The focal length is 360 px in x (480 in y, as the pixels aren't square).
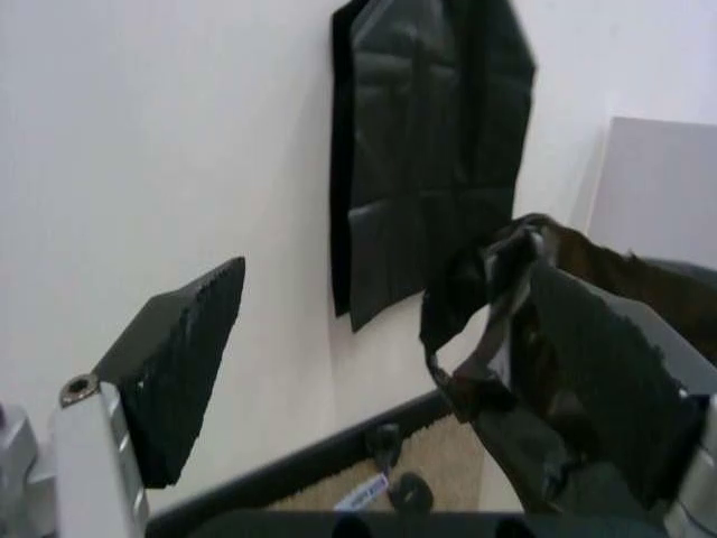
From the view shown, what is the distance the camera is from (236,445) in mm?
456

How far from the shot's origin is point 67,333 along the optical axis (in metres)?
0.325

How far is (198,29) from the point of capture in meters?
0.325

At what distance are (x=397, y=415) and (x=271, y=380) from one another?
0.800ft

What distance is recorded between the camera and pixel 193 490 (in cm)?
43.9

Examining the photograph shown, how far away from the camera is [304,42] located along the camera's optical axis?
1.246 feet

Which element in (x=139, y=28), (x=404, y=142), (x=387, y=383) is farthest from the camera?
(x=387, y=383)

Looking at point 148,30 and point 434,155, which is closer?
point 148,30

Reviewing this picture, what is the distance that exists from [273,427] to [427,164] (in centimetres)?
32.8

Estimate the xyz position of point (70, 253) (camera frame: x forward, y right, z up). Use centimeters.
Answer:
(31.2, -24.9, 1.1)

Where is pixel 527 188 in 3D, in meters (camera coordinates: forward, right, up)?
(0.654, 0.307, 0.111)

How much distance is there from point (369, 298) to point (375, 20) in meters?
0.239

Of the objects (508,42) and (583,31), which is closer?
(508,42)

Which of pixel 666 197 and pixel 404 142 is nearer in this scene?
pixel 404 142

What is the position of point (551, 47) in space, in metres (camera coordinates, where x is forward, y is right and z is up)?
(0.596, 0.321, 0.276)

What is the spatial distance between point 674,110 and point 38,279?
1.252 meters

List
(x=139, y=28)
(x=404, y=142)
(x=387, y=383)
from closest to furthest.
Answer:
1. (x=139, y=28)
2. (x=404, y=142)
3. (x=387, y=383)

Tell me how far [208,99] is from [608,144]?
2.588ft

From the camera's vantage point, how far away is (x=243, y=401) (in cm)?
44.5

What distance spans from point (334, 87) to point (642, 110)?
0.785m

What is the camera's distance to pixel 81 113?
0.965 feet

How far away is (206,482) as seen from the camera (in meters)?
0.446

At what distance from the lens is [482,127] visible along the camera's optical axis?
50.5 cm
